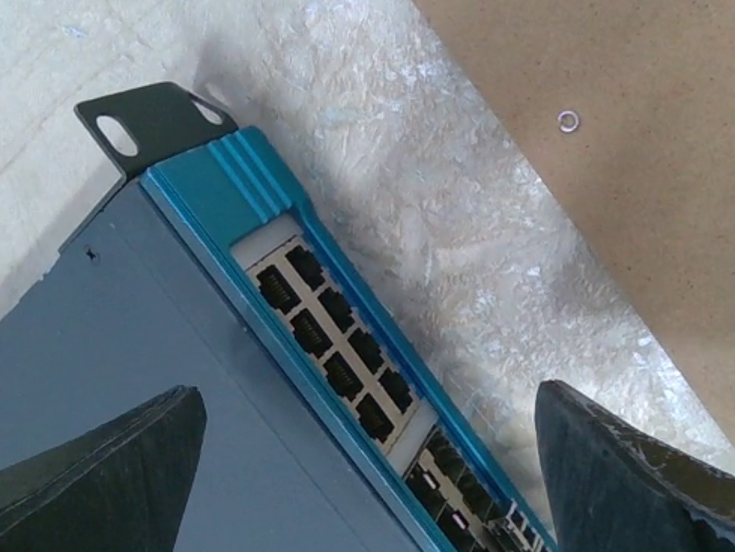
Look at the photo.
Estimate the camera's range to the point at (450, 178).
16.1 cm

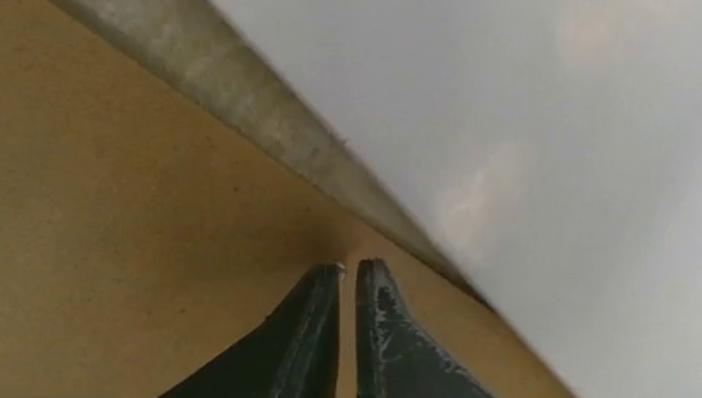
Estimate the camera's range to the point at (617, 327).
18.9 cm

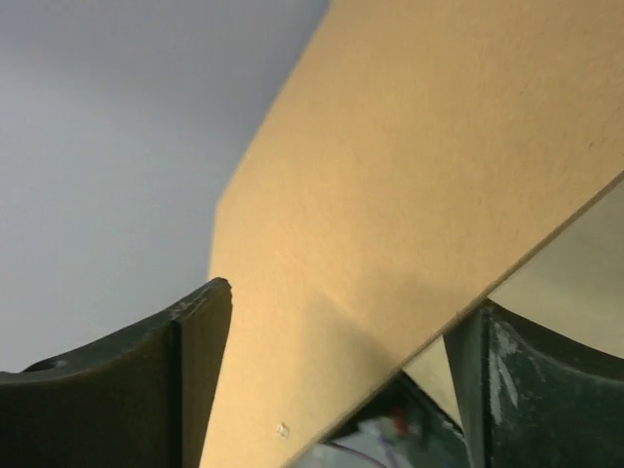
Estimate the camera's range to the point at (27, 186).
68.5 cm

